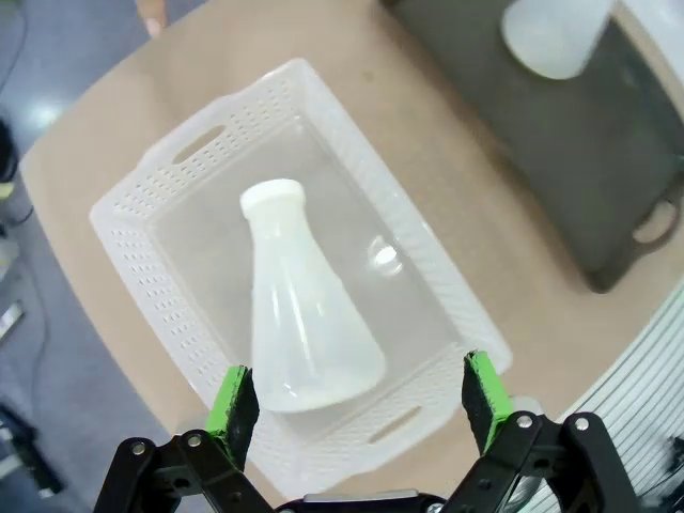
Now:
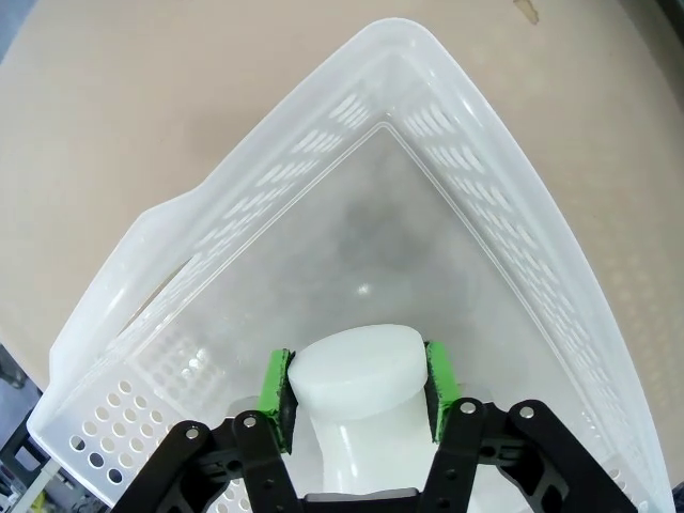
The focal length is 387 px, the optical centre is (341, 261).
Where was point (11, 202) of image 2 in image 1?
[102, 133]
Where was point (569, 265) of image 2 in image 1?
[347, 122]
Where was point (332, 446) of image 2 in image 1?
[260, 222]
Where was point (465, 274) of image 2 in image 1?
[333, 182]
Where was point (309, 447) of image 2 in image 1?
[242, 283]
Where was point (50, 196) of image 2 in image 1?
[133, 131]
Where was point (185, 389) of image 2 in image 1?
[176, 245]
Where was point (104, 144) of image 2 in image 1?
[175, 111]
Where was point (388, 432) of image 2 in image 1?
[286, 214]
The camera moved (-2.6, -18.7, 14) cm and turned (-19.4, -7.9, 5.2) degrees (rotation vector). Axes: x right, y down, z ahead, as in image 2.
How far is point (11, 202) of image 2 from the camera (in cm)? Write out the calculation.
Same point in image 1: (102, 133)
Lens distortion: too large to triangulate
Depth by eye ≈ 16.4 cm
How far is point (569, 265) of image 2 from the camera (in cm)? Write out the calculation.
Same point in image 1: (347, 122)
Lens distortion: too large to triangulate
Depth by eye ≈ 7.7 cm
